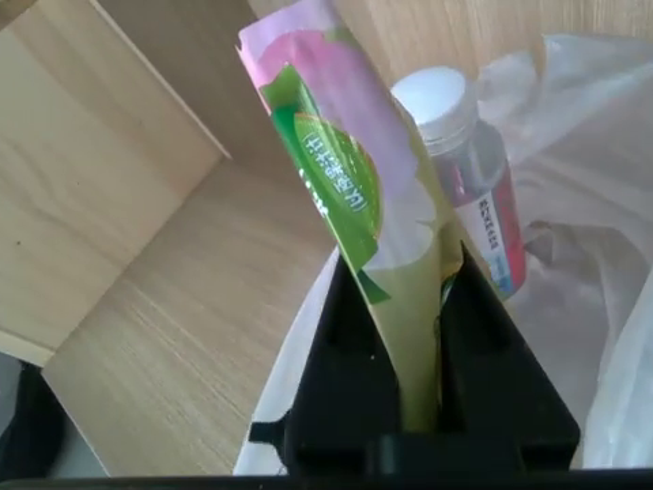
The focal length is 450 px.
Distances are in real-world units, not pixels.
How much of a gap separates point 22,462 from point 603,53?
1.483m

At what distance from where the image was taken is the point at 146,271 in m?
0.541

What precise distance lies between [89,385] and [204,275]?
0.528ft

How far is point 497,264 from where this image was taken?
10.00 inches

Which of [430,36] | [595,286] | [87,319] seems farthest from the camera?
[87,319]

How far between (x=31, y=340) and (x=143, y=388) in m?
0.176

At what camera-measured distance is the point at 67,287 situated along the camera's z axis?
1.712 ft

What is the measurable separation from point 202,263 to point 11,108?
0.227 m

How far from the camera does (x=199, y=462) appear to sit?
1.196 feet

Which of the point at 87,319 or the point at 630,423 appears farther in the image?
the point at 87,319

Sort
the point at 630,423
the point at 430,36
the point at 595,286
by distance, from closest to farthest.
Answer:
the point at 630,423
the point at 595,286
the point at 430,36

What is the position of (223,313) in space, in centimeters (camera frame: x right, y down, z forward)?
(-10.2, 6.8, 44.6)

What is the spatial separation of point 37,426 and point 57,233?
1.002m

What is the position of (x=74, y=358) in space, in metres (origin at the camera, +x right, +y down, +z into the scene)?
(-0.280, 0.126, 0.507)

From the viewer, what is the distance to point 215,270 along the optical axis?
48.8cm

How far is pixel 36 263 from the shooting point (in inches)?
19.35

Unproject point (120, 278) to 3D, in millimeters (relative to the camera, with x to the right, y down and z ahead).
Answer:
(-250, 40, 554)

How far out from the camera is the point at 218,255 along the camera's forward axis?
499mm

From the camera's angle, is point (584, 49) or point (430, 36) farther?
point (430, 36)

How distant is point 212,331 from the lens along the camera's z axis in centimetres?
43.9

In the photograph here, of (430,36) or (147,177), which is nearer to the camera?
(430,36)

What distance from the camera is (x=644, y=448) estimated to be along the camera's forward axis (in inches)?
7.07

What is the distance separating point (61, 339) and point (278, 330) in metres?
0.298
